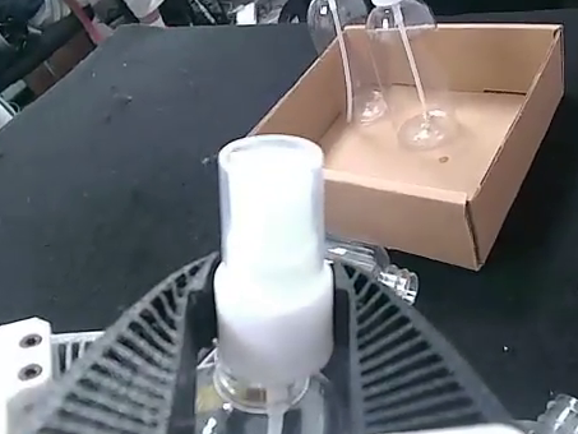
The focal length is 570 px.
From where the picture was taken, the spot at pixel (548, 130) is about 311 millimetres away.
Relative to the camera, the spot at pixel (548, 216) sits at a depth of 276 millimetres.
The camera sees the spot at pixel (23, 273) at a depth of 403 millimetres.
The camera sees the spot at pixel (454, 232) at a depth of 266 millimetres.
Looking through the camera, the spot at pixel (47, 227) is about 429 millimetres away.
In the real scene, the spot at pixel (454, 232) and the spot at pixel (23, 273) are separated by 293 millimetres, point to point.
